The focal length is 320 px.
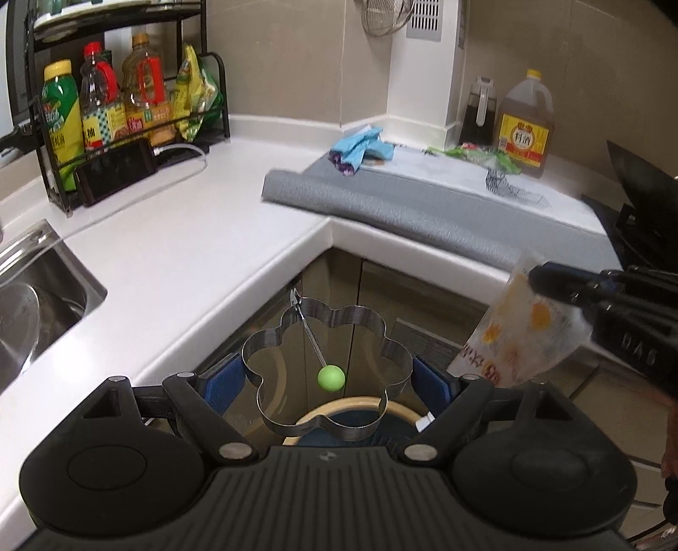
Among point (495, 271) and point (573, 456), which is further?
point (495, 271)

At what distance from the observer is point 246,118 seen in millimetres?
663

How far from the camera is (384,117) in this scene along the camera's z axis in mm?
700

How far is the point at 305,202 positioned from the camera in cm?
42.0

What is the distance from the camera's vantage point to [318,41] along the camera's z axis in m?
0.49

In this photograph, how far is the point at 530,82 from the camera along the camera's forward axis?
0.52 metres

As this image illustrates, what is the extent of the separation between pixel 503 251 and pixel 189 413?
34.4 centimetres

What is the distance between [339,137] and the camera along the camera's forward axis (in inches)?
22.84

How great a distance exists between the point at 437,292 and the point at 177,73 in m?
0.82

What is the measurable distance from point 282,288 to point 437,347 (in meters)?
0.25

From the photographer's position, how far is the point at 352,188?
405 mm

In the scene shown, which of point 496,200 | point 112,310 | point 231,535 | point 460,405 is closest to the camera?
point 231,535

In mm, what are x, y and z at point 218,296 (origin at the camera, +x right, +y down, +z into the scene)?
(-103, 13, 282)

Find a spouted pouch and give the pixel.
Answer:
(523, 339)

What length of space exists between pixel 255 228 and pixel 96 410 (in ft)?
1.08

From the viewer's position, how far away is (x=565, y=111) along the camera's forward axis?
1.845 ft

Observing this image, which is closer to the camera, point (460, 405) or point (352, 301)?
point (460, 405)

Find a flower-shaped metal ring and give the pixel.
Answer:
[326, 369]

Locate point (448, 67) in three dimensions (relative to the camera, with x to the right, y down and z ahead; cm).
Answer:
(28.2, -51.0, 58.1)
